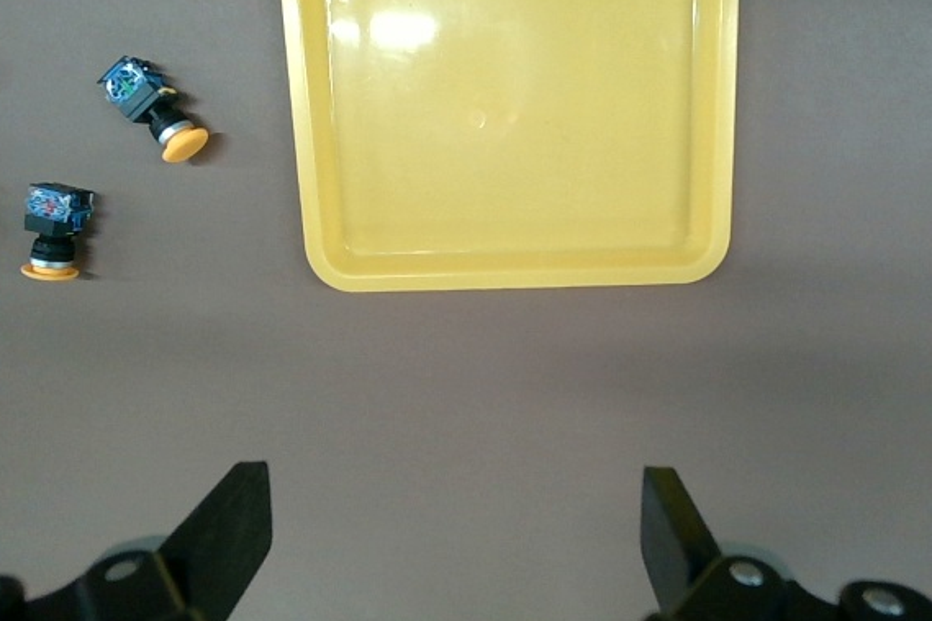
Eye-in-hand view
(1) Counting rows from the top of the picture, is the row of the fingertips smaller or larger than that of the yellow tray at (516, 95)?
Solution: larger
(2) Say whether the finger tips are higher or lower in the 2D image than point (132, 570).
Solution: higher
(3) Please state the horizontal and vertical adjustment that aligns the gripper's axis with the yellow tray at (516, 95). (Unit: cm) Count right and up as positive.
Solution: [2.4, 14.1]
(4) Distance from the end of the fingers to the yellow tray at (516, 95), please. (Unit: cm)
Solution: 38.5
